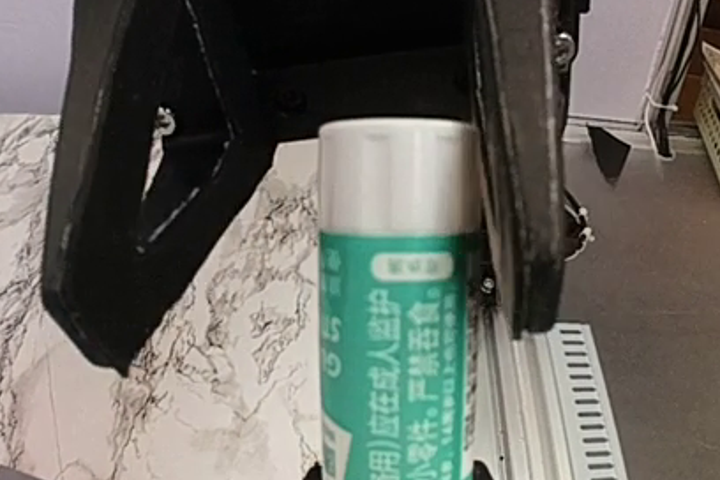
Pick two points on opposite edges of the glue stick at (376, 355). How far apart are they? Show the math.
Real size ≈ 1.7 cm
Edges: (322, 355), (473, 355)
Apparent size = 473 - 322 = 151 px
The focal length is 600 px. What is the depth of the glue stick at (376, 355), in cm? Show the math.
Depth = focal length · real size / apparent size = 600 · 1.7 / 151 = 6.8 cm
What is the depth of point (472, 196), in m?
0.065
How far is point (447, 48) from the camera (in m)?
0.124
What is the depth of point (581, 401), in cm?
39.2
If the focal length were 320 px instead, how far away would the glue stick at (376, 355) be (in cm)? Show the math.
Depth = focal length · real size / apparent size = 320 · 1.7 / 151 = 3.6 cm
